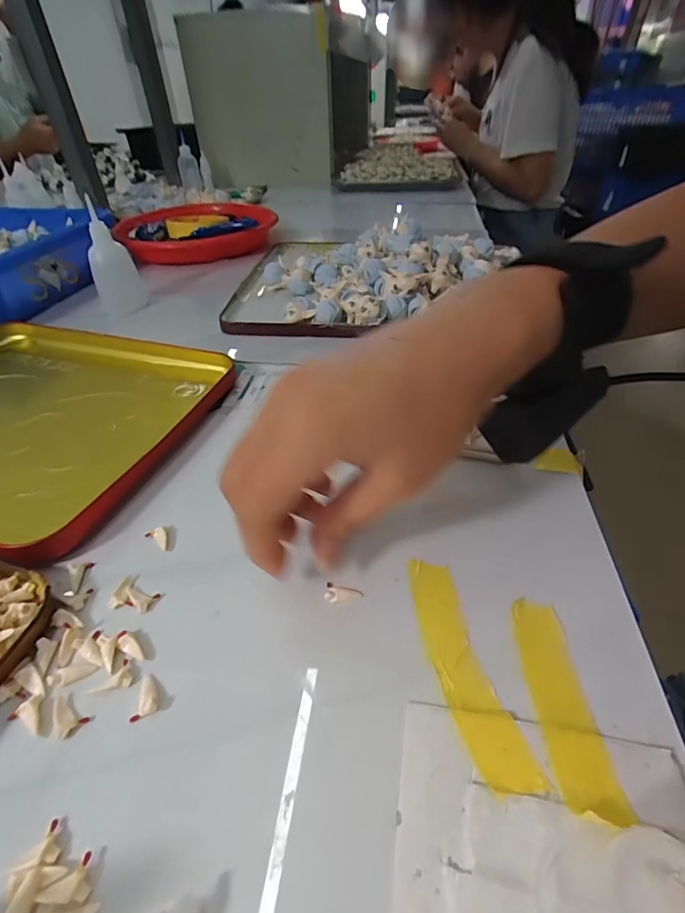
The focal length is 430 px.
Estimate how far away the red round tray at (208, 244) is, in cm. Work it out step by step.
Opposite edges: (112, 236), (278, 221)
Real size: about 23.1 cm
Size in the image = sqrt((278 - 112)^2 + (236 - 221)^2) = 167 px
Distance from the camera = focal length * real size / size in the image = 430 * 23.1 / 167 = 59.5 cm
